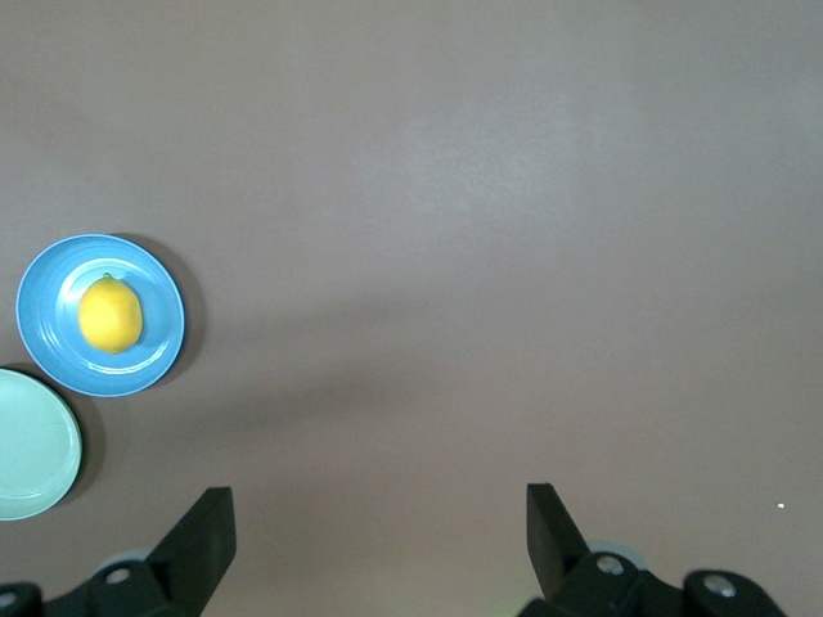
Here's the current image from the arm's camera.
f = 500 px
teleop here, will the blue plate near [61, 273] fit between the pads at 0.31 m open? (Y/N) Y.
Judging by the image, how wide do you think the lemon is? 0.075 m.
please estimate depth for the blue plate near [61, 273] 0.592 m.
